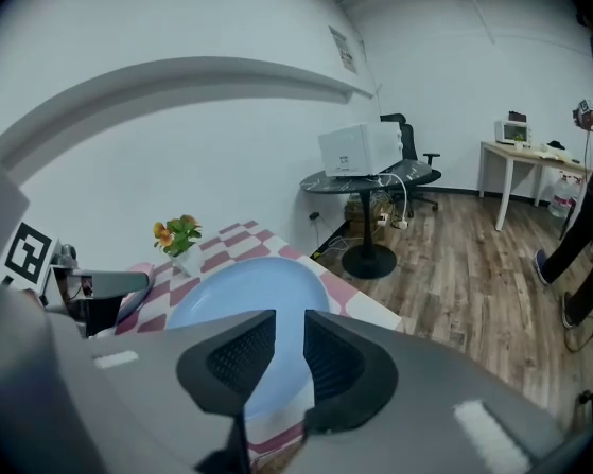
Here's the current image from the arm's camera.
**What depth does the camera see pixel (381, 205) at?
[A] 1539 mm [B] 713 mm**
[A] 1539 mm

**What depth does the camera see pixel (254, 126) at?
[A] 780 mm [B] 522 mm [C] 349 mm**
[A] 780 mm

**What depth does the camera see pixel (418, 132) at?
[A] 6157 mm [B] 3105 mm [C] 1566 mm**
[C] 1566 mm

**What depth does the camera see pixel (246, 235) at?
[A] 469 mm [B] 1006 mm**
[A] 469 mm

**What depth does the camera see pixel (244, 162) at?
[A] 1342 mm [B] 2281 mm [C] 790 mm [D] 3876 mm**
[C] 790 mm

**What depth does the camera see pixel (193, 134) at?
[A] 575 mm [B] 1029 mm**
[A] 575 mm

